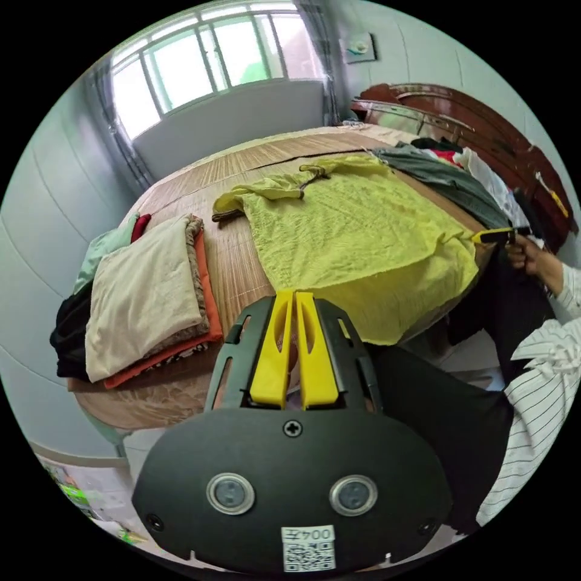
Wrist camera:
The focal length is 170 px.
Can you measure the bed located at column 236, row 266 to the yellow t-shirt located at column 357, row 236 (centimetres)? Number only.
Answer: 27.3
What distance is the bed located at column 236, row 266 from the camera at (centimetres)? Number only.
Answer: 34.8
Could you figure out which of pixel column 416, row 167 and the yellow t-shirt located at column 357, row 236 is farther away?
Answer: pixel column 416, row 167
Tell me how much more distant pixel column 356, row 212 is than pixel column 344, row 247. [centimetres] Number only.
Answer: 5.8
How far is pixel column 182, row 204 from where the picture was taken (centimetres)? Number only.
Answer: 59.2
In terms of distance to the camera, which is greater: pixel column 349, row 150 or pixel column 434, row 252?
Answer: pixel column 349, row 150
